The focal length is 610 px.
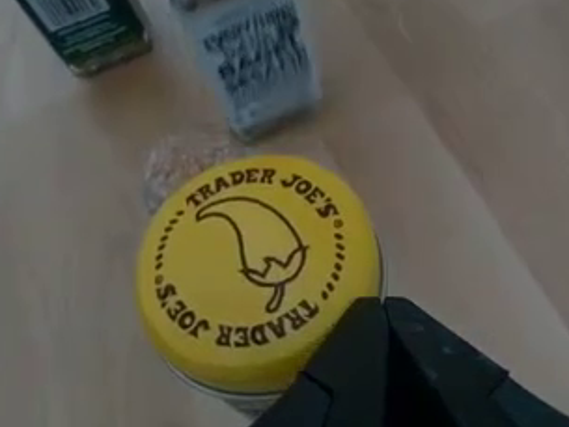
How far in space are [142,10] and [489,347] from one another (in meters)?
0.224

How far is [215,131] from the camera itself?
27.6 cm

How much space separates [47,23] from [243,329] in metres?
0.218

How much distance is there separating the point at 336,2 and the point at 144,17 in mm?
95

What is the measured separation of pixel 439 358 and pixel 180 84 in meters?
0.241

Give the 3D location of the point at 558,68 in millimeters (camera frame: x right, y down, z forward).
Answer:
(120, -63, 257)

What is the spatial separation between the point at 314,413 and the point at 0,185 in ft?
0.854

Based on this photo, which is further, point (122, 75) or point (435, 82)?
point (122, 75)

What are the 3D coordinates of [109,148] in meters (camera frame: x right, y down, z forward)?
(-0.080, -0.030, 0.283)

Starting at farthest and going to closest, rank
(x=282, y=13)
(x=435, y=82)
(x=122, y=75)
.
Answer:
(x=122, y=75) → (x=435, y=82) → (x=282, y=13)

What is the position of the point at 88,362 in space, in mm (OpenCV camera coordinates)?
(-76, 58, 239)

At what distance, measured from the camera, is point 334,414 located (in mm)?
63

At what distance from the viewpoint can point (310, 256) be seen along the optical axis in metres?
0.112

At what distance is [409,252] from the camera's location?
0.762 feet

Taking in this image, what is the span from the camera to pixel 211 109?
282mm

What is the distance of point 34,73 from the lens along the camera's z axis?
31.6cm

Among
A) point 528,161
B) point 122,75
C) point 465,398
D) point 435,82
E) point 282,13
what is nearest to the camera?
point 465,398

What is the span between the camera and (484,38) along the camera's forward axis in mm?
272

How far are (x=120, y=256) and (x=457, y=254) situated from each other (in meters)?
0.138

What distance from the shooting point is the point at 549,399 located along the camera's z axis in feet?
0.652

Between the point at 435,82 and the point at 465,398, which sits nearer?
the point at 465,398

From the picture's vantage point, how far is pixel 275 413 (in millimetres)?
64

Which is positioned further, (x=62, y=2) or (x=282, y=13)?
(x=62, y=2)
